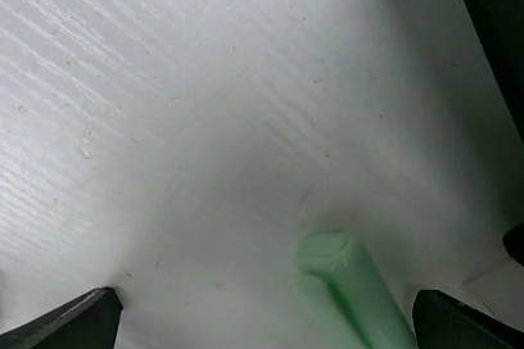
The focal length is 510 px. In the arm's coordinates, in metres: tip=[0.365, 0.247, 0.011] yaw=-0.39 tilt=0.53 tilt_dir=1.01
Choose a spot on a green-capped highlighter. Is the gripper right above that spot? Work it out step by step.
Green-capped highlighter: pixel (342, 282)
Where the gripper would land: (262, 295)
Error right in the image ~ 0.019 m
Error up in the image ~ 0.011 m
Image right, in the arm's axes = (cos(yaw), sin(yaw)) = (cos(-0.39), sin(-0.39)) = (0.925, -0.380)
Image up, in the arm's axes = (-sin(yaw), cos(yaw)) = (0.380, 0.925)
Move = error right * image right + error up * image up = 0.019 * (0.925, -0.380) + 0.011 * (0.380, 0.925) = (0.022, 0.003) m
Goal = tip + move = (0.365, 0.247) + (0.022, 0.003) = (0.387, 0.250) m
Distance to move = sqrt(0.022**2 + 0.003**2) = 0.022 m
Lined up (within 0.02 m)? 0.022 >= 0.02, so no
